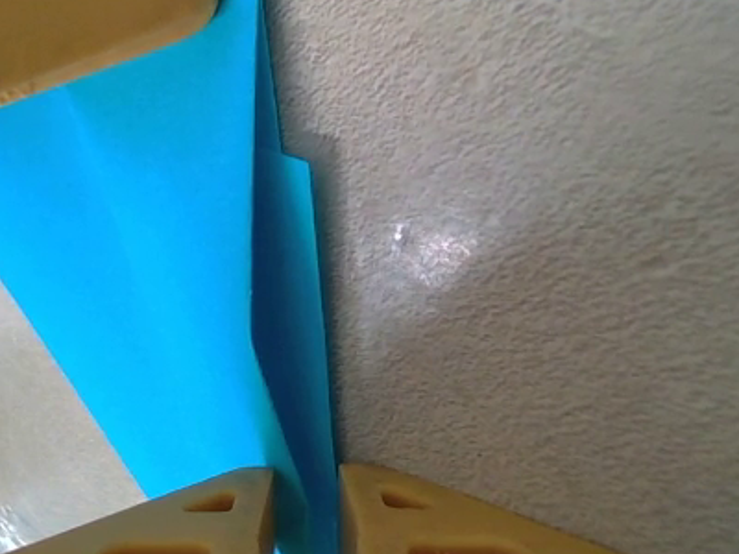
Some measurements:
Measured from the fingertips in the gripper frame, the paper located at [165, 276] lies 0.020 metres to the left, 0.023 metres up and 0.016 metres forward.
